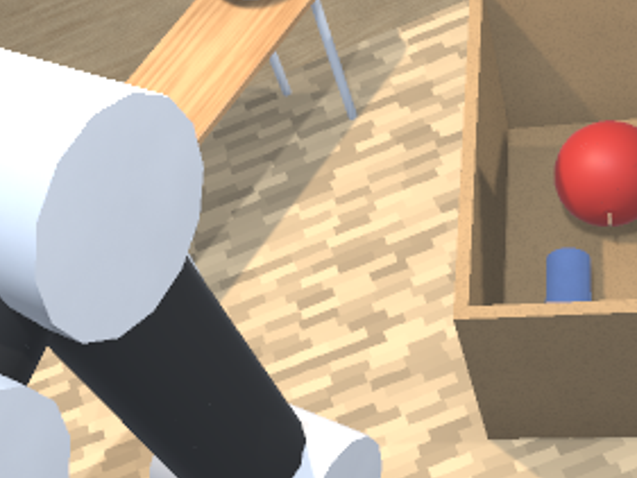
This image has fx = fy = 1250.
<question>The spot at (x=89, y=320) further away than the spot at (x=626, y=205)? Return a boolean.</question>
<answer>False</answer>
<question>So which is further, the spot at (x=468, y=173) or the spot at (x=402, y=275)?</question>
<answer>spot at (x=402, y=275)</answer>
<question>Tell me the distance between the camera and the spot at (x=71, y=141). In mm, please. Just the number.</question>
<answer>458</answer>
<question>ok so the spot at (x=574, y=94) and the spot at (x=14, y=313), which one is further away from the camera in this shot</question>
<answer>spot at (x=574, y=94)</answer>
